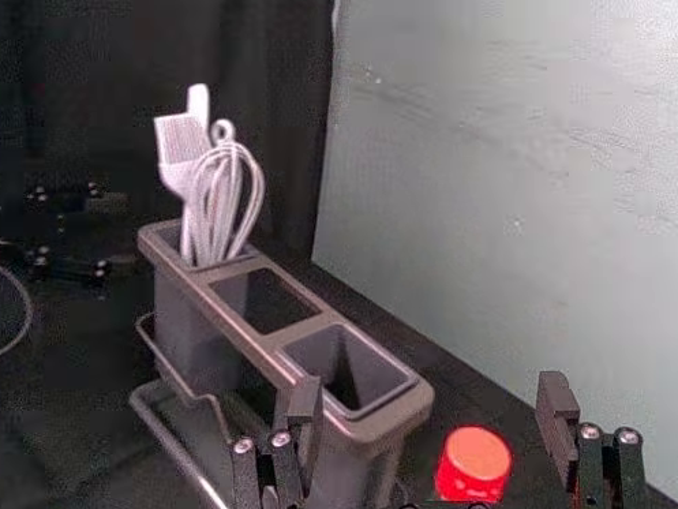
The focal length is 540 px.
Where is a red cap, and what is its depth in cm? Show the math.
Position in the image: (474, 456)
Edge pixels: (440, 458), (511, 473)
Apparent size = sqrt((511 - 440)^2 + (473 - 458)^2) = 73 px
True size ≈ 3.1 cm
Depth = focal length * true size / apparent size = 540 * 3.1 / 73 = 22.9 cm
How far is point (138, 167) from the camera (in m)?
0.869
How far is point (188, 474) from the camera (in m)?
0.370
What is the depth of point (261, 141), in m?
1.034
